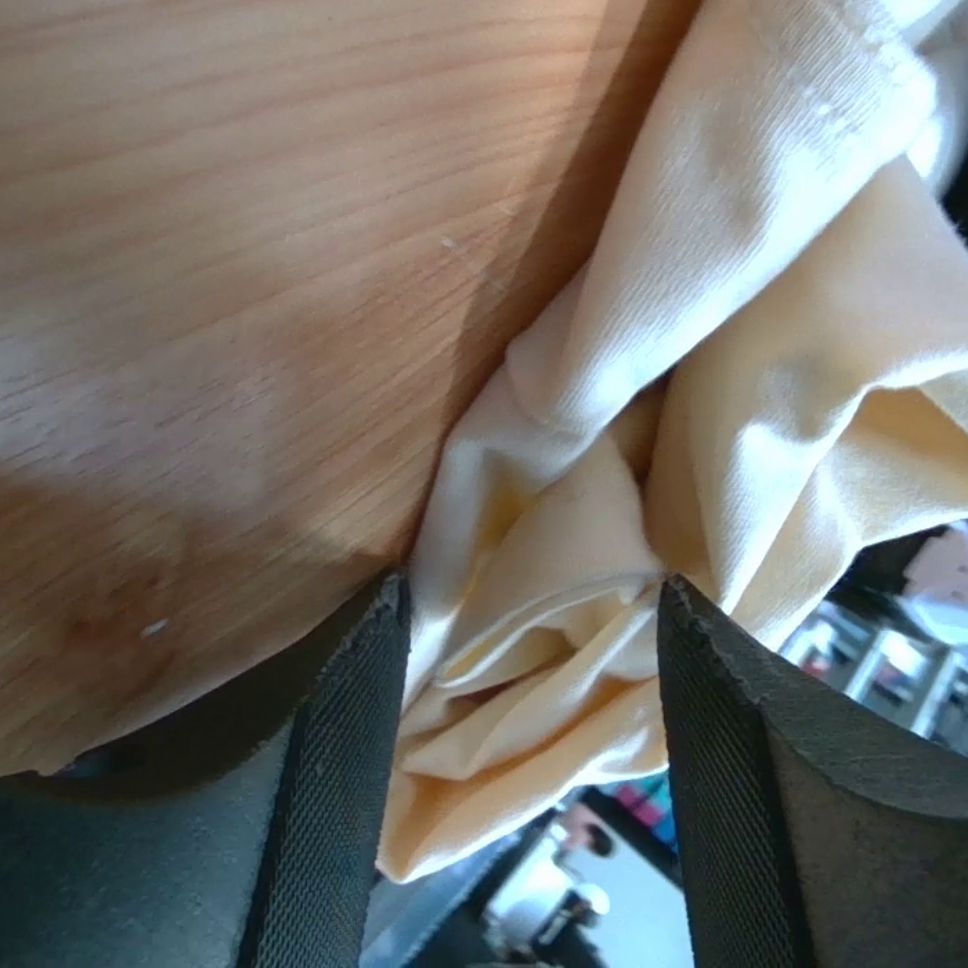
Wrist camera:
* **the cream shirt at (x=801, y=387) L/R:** Right
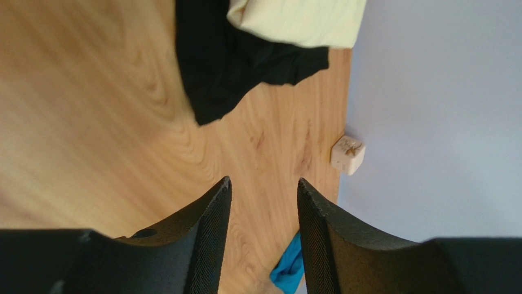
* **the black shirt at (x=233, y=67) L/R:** Left
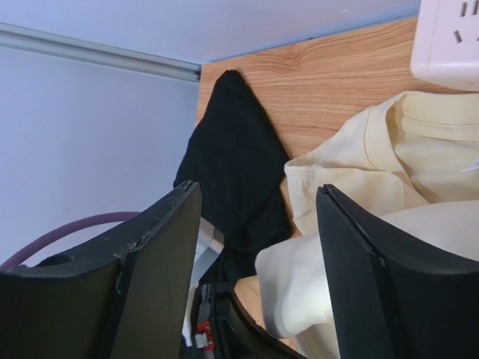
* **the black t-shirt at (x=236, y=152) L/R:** Left
